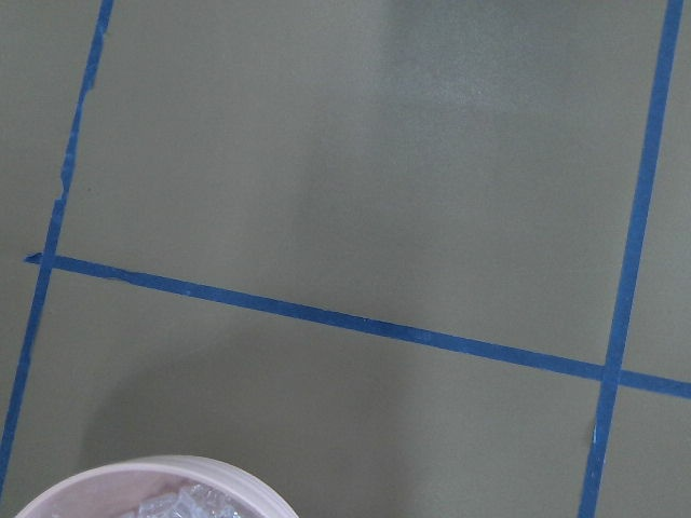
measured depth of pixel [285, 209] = 353 millimetres
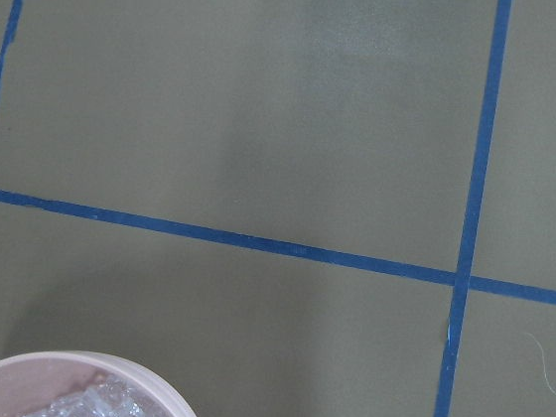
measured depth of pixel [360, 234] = 354 millimetres
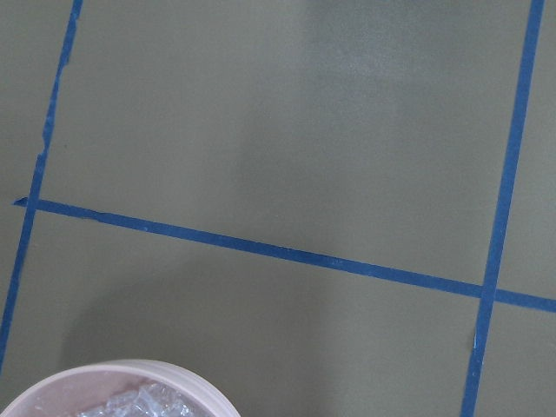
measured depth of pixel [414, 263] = 327 millimetres
